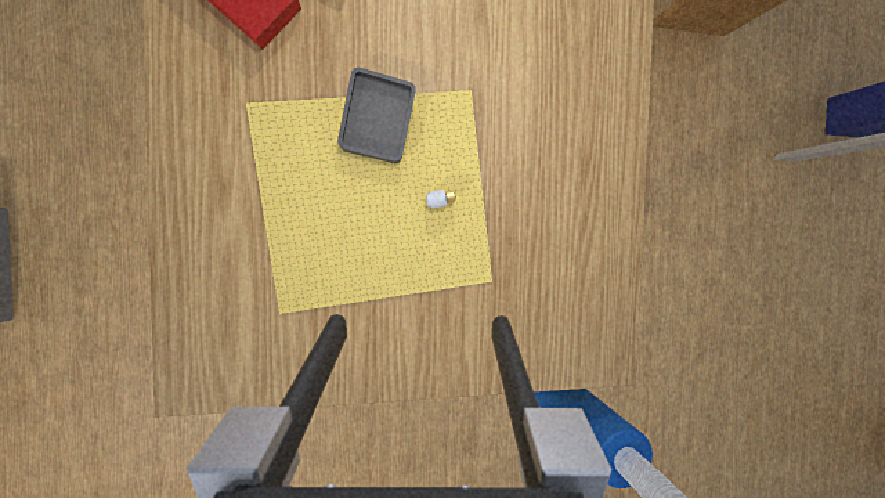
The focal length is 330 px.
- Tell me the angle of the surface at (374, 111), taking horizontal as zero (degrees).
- 0°
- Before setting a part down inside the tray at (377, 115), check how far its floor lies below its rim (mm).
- 10mm
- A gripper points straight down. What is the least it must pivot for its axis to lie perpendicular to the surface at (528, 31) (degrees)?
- 0°
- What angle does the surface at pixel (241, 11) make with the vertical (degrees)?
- 89°
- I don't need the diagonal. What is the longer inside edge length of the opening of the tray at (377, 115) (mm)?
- 90mm
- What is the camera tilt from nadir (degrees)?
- 10°
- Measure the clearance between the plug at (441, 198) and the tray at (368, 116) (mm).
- 54mm
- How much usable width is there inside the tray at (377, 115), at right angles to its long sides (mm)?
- 69mm
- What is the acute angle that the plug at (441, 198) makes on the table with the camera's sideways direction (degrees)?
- 9°
